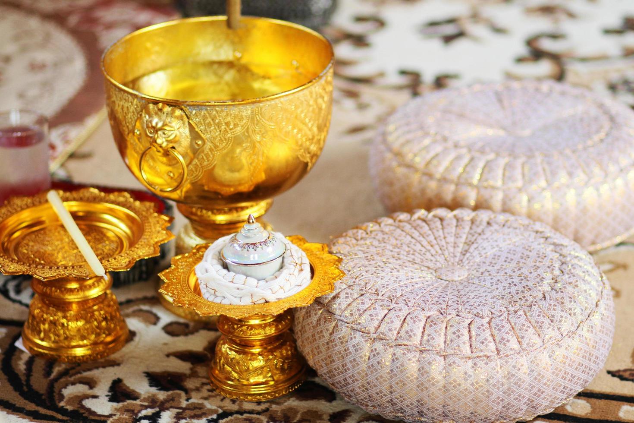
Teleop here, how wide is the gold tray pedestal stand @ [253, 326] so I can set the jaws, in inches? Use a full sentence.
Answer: The gold tray pedestal stand @ [253, 326] is approximately 7.1 inches in width.
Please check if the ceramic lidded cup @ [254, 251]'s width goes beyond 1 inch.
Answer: yes
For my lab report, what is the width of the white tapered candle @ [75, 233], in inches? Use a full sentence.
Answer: The white tapered candle @ [75, 233] has a width of 0.4 inches.
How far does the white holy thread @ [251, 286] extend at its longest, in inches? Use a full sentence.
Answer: Physically, the white holy thread @ [251, 286] is about 4.3 inches in length.
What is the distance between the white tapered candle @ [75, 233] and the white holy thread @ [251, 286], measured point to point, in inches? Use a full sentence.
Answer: Between the white tapered candle @ [75, 233] and the white holy thread @ [251, 286], the distance is 7.1 inches.
